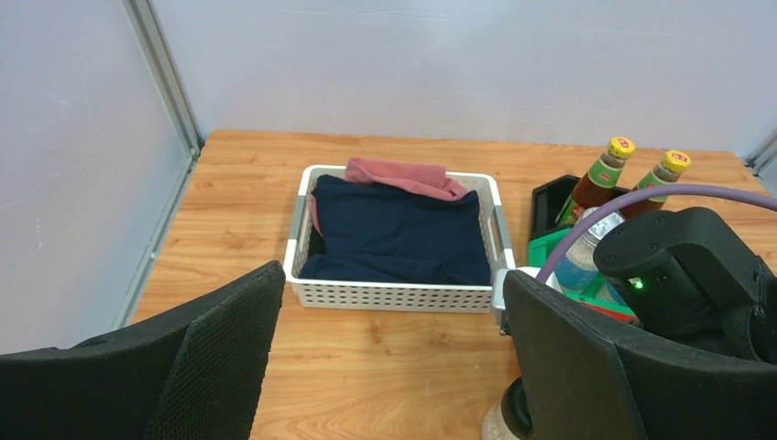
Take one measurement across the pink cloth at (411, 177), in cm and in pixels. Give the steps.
Real span ≈ 18.1 cm
Endpoints: (347, 165), (464, 187)
Span in the image = √((464 - 347)² + (187 - 165)²) = 119 px
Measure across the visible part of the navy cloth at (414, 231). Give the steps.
Real span ≈ 23.7 cm
Endpoints: (319, 227), (481, 235)
Span in the image = √((481 - 319)² + (235 - 227)²) = 162 px
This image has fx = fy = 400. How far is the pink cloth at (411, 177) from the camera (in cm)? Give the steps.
Depth = focal length · real span / span in the image = 400 · 18.1 / 119 = 60.8 cm
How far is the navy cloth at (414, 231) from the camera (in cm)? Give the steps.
Depth = focal length · real span / span in the image = 400 · 23.7 / 162 = 58.5 cm
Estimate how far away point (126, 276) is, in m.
0.57
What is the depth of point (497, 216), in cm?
57.1
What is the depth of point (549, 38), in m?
0.66
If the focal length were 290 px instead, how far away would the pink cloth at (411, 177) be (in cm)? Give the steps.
Depth = focal length · real span / span in the image = 290 · 18.1 / 119 = 44.1 cm
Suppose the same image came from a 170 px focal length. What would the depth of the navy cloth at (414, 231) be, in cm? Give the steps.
Depth = focal length · real span / span in the image = 170 · 23.7 / 162 = 24.9 cm
